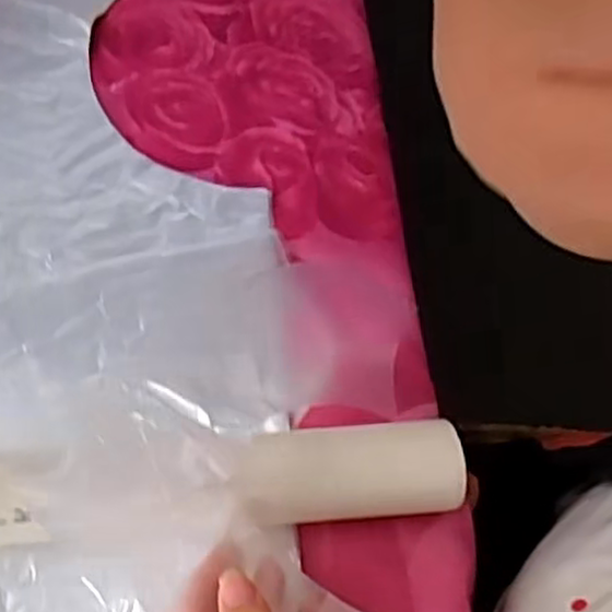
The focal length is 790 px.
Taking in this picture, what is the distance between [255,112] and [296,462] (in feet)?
0.731

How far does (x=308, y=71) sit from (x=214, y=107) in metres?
0.062

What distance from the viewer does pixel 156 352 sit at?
1.213 ft

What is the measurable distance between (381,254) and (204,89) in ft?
0.473

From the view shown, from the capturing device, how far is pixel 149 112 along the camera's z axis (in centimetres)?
45.4

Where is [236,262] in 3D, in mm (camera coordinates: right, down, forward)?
(-36, -21, 406)

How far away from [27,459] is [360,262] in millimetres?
201

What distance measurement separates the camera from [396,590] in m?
0.340

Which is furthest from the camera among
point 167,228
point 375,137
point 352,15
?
point 352,15

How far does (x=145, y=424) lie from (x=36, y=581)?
0.099 m

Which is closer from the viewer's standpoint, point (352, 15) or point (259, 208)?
point (259, 208)

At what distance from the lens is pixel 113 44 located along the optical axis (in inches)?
18.55

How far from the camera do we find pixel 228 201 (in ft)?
1.392

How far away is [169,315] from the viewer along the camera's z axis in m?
0.383

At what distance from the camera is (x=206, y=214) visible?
1.374 feet

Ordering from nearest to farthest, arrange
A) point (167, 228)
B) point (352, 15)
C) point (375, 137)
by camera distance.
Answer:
point (167, 228) → point (375, 137) → point (352, 15)

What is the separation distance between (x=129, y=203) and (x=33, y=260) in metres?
0.061

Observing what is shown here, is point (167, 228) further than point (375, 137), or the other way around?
point (375, 137)

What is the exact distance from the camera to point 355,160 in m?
0.466

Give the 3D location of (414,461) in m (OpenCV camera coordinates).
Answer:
(0.044, 0.066, 0.338)

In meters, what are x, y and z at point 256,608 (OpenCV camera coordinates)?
(-0.017, 0.104, 0.263)

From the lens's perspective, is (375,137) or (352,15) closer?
(375,137)

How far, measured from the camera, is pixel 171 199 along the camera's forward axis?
42.2 cm
